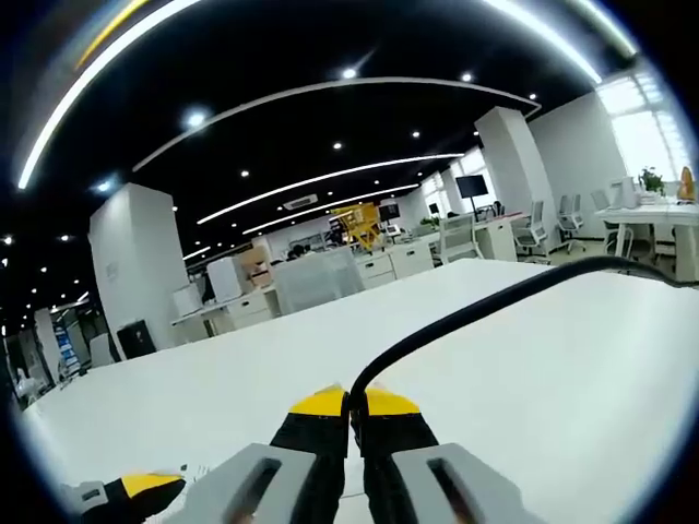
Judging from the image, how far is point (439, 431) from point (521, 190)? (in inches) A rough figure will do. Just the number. 159
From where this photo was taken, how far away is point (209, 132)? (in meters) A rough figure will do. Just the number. 2.13
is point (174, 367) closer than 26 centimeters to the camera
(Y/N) N.
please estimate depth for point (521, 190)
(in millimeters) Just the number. 2798
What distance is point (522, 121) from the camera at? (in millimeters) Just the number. 2466
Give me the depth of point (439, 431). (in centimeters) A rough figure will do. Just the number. 15
